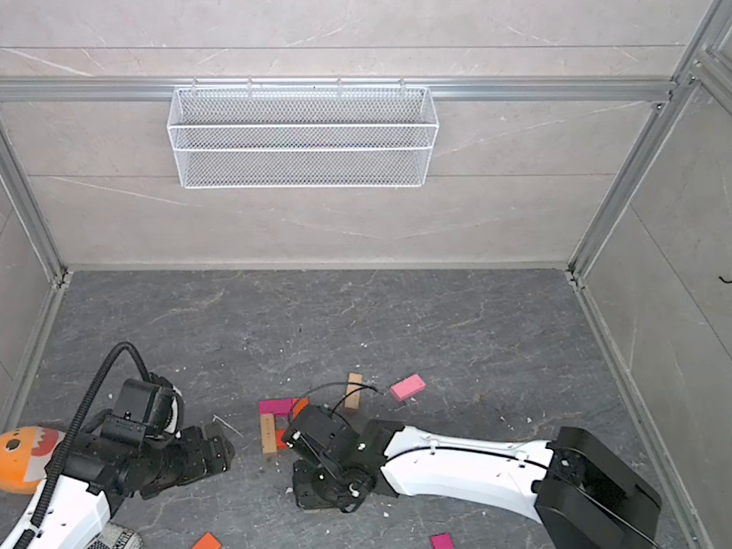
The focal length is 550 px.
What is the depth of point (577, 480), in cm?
52.8
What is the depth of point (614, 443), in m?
0.967
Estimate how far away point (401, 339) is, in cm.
110.8
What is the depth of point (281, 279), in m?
1.220
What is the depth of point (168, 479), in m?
0.681
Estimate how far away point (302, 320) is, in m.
1.141
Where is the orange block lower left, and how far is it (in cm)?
(207, 545), 84.0 cm
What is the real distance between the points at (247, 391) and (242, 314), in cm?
19.1
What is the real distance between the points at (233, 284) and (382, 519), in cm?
58.2
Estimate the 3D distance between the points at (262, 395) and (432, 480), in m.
0.498
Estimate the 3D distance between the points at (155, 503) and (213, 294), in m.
0.463
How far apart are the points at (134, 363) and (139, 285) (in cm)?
53.5
